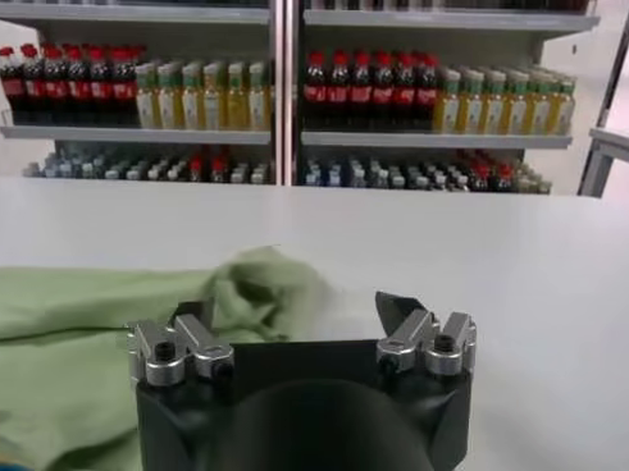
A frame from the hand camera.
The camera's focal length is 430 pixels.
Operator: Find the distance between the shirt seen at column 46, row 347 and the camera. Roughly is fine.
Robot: Depth: 28 centimeters.
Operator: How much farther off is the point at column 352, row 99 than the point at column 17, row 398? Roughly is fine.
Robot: About 113 centimeters.
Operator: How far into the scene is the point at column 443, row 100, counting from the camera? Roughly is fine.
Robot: The camera is 135 centimeters from the point at column 443, row 100.
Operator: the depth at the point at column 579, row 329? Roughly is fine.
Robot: I'd estimate 33 centimeters.
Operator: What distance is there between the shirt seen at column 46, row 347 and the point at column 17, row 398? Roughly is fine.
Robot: Close to 5 centimeters.
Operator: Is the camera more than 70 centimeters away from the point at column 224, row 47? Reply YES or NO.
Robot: YES
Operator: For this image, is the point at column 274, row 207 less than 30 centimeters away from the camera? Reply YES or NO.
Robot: NO
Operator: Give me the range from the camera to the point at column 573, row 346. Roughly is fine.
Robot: Roughly 31 centimeters.
